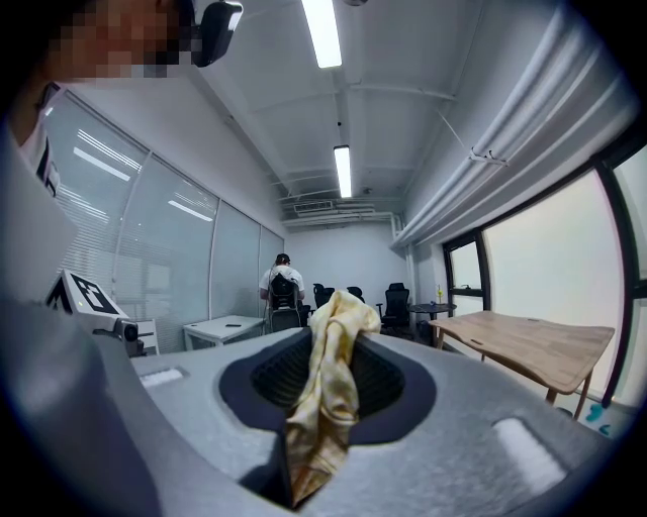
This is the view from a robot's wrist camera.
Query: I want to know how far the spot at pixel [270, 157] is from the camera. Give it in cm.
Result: 258.0 centimeters.
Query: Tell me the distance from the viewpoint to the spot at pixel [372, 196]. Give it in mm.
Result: 3963 millimeters.
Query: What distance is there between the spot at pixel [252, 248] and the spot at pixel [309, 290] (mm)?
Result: 1942 millimeters.
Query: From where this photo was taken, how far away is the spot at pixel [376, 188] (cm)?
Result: 371.1 centimeters.
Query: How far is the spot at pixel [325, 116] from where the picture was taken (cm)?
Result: 191.7 centimeters.
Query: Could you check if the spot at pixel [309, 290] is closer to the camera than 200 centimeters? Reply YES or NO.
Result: NO.
